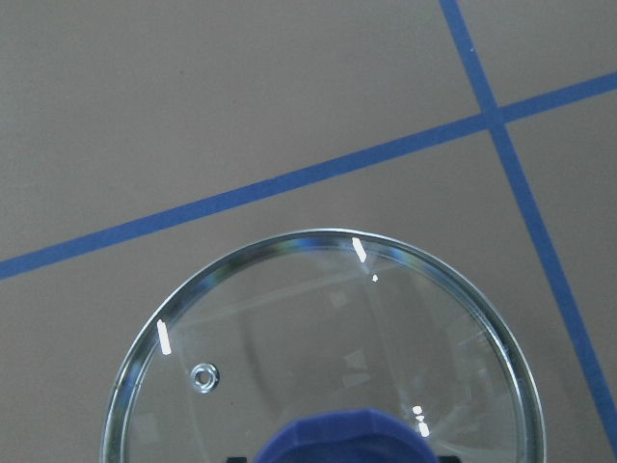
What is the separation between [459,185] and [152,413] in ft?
0.666

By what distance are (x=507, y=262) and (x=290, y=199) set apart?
0.423 feet

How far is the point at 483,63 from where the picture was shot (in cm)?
26.7

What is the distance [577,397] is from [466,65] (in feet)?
0.656

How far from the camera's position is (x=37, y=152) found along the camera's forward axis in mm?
266

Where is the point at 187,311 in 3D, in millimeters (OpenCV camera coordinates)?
(-59, 38, 217)

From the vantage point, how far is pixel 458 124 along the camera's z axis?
26.3 cm

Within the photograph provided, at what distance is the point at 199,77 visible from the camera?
0.269m

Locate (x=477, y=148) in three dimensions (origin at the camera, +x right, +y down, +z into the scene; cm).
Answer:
(9.9, -5.0, 26.2)

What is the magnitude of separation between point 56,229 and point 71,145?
0.051 m

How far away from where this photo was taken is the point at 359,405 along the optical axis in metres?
0.231

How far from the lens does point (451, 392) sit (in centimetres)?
21.7

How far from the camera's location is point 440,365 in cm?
22.0

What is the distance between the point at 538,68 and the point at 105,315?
11.50 inches

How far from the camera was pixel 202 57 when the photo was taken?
27.0 cm

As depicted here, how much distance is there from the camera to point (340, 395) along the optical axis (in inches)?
9.15

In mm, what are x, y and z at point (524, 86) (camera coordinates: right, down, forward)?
(128, -87, 265)

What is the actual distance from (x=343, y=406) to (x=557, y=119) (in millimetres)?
205
